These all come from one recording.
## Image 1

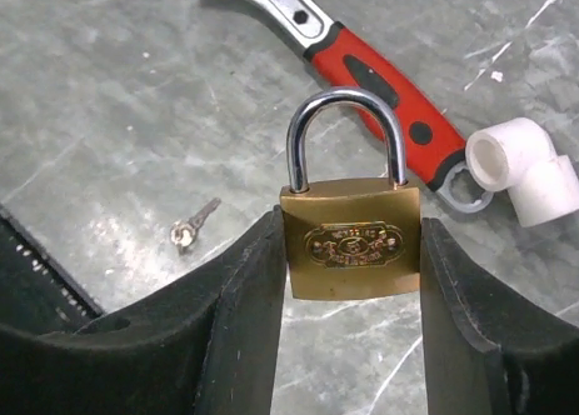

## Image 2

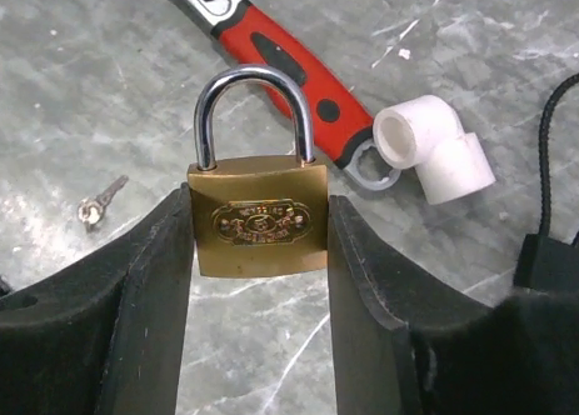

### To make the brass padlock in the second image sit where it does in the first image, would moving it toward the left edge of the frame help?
no

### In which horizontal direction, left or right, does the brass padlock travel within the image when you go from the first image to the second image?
left

